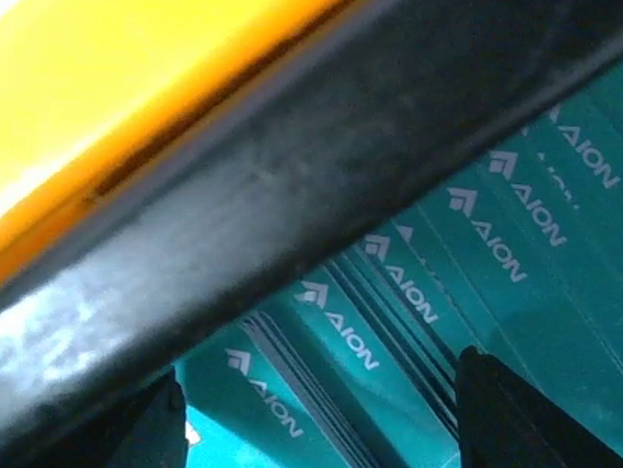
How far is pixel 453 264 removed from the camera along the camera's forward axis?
0.317 feet

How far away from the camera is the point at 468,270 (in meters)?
0.10

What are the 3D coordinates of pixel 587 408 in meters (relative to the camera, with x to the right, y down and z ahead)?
(0.047, 0.030, 0.102)

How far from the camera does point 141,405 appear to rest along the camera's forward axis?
0.249ft

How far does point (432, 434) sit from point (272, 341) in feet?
0.11

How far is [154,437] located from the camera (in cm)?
8.0

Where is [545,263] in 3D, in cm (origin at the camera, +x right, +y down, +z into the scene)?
(3.8, 0.5, 9.6)

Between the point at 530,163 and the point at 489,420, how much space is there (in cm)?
3.9

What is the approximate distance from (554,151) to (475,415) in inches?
1.61

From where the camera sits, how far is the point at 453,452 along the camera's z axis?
4.21 inches

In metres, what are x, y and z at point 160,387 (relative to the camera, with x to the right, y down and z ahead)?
(-0.021, 0.021, 0.082)

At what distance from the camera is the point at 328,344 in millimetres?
102

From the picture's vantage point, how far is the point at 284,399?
0.345 feet

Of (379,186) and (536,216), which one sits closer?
(379,186)

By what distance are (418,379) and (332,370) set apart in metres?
0.01

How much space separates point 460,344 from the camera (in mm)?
101

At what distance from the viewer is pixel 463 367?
90 millimetres

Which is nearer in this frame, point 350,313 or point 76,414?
point 76,414

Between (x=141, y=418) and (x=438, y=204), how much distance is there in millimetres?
53
